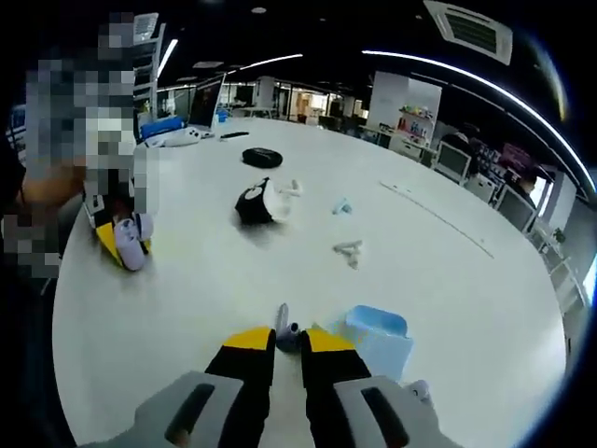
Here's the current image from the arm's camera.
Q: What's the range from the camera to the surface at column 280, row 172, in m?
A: Maybe 0.358 meters.
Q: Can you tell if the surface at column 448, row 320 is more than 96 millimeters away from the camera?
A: yes
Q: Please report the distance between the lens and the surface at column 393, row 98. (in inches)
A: Approximately 136.0 inches.
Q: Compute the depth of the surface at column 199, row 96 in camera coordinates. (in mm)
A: Maybe 664 millimeters.
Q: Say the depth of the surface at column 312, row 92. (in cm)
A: It's about 478.3 centimeters away.
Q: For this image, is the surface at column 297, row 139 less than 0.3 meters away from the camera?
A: no
